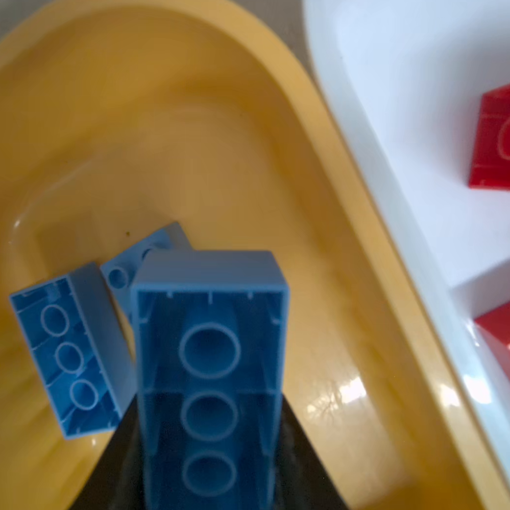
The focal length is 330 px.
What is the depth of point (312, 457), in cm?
6.8
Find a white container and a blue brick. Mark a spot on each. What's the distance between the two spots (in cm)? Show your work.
White container: at (436, 19), depth ~ 11.5 cm
Blue brick: at (67, 317), depth ~ 13.4 cm
Difference across the image ~ 17.2 cm
Depth difference = 13.4 - 11.5 = 1.9 cm
Total distance = sqrt(difference across the image**2 + depth difference**2) = sqrt(17.2**2 + 1.9**2) = 17.3 cm
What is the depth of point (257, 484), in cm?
7.9
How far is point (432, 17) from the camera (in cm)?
11.6
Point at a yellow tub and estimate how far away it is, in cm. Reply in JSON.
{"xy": [139, 113], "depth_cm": 13.1}
